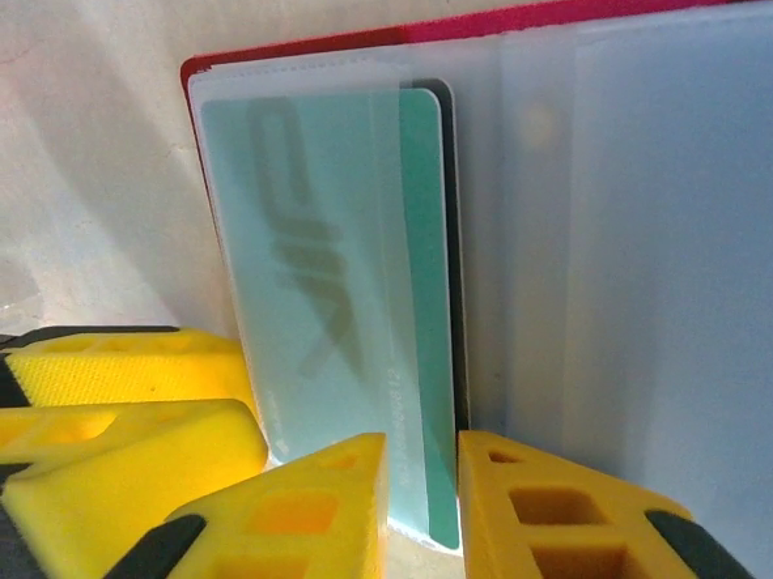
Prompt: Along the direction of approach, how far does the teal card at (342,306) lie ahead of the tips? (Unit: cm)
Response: 1.3 centimeters.

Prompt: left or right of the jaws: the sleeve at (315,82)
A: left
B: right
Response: A

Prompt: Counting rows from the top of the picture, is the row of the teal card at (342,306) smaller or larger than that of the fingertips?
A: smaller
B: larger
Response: A

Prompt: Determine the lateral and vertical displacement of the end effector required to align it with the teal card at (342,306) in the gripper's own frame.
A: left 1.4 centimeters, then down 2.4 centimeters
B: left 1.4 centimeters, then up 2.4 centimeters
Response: B

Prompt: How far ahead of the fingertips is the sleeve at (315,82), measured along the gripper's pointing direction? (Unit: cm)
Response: 1.8 centimeters.

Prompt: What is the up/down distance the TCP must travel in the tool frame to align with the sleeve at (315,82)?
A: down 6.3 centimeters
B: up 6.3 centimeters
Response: B

